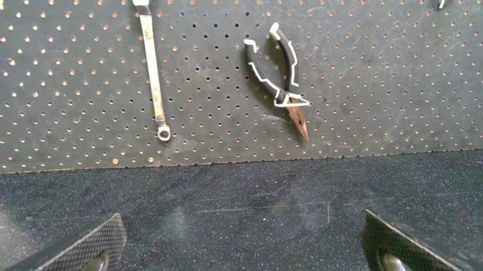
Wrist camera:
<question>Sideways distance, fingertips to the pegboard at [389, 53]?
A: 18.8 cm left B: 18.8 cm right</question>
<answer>B</answer>
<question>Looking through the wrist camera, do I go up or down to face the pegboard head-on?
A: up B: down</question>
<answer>A</answer>
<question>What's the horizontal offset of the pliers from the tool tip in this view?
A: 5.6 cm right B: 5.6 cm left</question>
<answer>A</answer>
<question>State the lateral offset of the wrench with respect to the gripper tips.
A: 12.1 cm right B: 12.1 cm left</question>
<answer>B</answer>
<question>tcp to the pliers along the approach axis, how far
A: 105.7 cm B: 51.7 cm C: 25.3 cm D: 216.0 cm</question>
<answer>C</answer>
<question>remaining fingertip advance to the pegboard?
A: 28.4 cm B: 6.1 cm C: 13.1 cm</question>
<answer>A</answer>
